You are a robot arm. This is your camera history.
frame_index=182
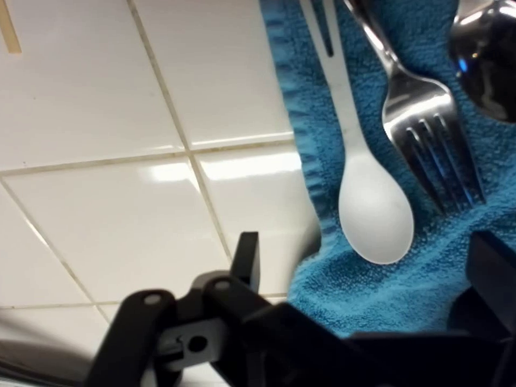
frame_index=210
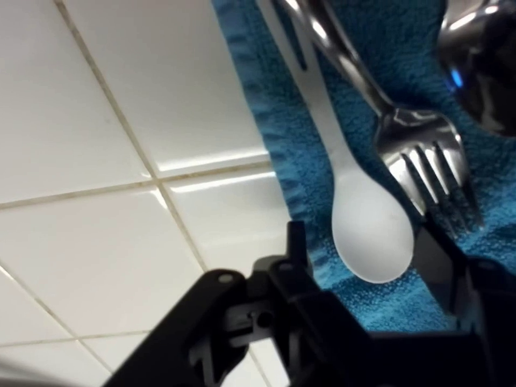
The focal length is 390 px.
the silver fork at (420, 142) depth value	13.7 centimeters
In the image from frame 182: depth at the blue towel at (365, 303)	22.9 centimeters
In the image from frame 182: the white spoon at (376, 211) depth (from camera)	18.3 centimeters
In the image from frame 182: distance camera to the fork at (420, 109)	15.4 centimeters
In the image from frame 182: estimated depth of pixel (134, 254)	25.0 centimeters
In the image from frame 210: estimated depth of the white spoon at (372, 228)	16.2 centimeters
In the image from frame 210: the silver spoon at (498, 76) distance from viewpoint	11.4 centimeters
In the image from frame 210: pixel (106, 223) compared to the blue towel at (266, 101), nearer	the blue towel at (266, 101)
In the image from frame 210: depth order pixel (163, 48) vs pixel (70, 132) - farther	pixel (70, 132)
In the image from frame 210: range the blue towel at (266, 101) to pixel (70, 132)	8.4 centimeters
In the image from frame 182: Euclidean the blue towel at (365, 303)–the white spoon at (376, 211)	7.3 centimeters
